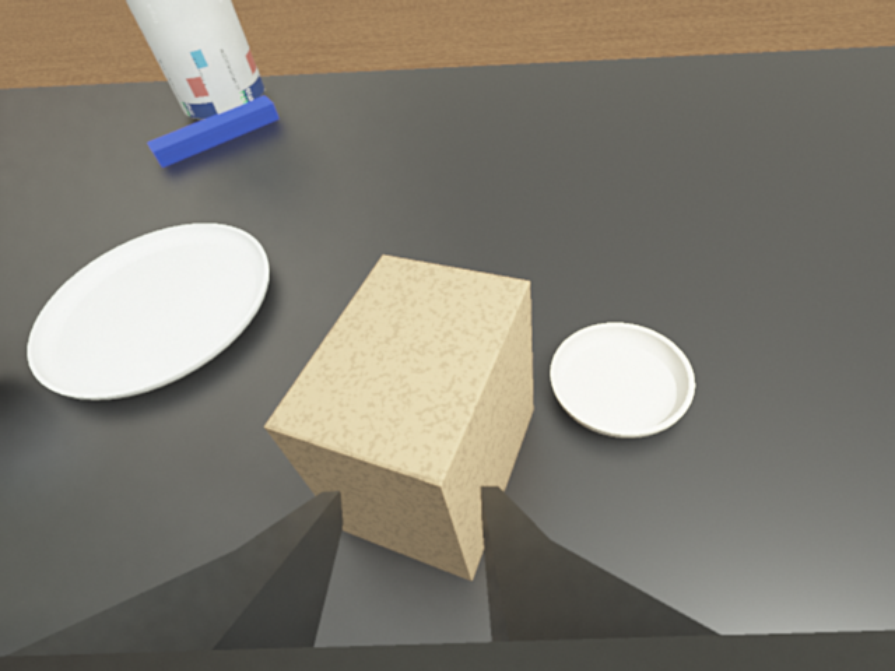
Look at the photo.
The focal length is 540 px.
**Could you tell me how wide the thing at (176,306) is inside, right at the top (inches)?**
5.1 in

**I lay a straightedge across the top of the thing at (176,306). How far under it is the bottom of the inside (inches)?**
0.3 in

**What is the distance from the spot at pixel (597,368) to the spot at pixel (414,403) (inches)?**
4.7 in

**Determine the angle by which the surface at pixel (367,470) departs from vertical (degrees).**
0°

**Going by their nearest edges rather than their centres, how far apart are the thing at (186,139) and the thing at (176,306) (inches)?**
4.3 in

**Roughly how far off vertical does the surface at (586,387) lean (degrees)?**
90°

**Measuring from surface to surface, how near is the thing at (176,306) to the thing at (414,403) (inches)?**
4.0 in

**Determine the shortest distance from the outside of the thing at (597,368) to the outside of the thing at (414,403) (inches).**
0.4 in

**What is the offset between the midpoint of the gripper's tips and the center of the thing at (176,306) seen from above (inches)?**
9.6 in

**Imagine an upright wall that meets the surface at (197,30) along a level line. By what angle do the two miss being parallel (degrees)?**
0°

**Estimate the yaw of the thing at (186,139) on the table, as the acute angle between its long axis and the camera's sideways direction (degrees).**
34°

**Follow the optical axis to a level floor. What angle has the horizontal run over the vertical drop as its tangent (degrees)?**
41°

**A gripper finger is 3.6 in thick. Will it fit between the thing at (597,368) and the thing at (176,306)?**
yes

